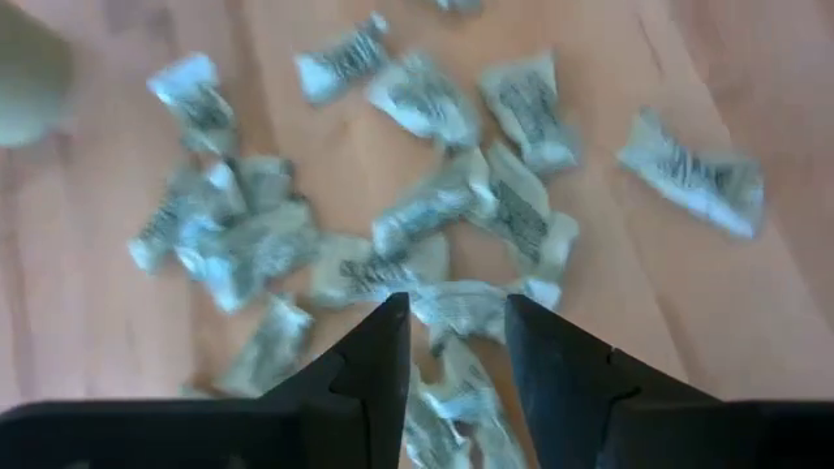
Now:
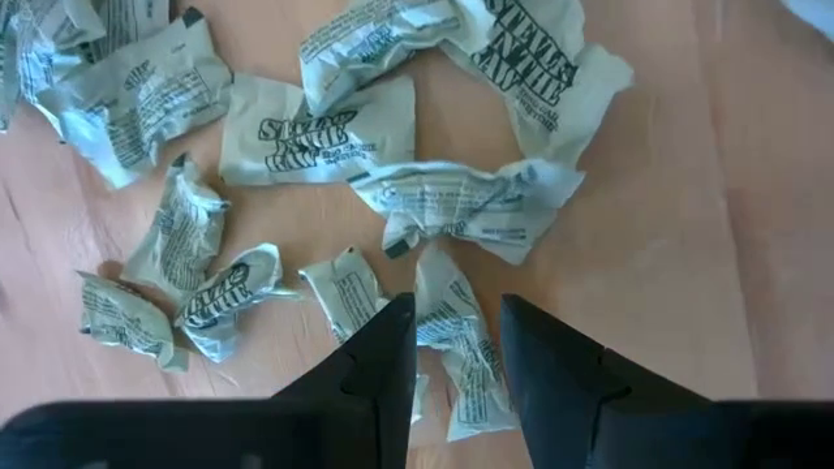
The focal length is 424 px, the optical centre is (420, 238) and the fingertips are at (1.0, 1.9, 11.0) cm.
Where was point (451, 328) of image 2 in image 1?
[475, 404]
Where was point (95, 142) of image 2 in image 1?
[221, 279]
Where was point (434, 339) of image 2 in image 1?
[463, 413]
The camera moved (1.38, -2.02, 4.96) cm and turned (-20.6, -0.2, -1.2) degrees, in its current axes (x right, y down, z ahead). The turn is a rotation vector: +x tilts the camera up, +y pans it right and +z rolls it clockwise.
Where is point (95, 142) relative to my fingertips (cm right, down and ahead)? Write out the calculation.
In image 1: (221, 279)
Lens distortion: small
Corrected for the turn = (221, 279) rotated by (20.6, 0.2, 1.2) degrees = (217, 119)
Parallax in x = 217 − 95 = 122 px
Pixels from centre = 217 − 420 = -203 px
Depth = (focal length × move right − pixels from centre × move ahead) / parallax = (424 × 1.38 − (-203) × 4.96) / 122 = (585.12 − (-1006.88)) / 122 = 1592 / 122 = 13.0 cm
Right of the camera ≈ -10.1 cm
Down from the camera ≈ -3.0 cm
From the fingertips = (right, down, depth) − fingertips = (-10.1, -3.0, 13.0) − (1.0, 1.9, 11.0) = (-11.1, -4.9, 2.0) cm
Would the fingertips close on that exact spot? no
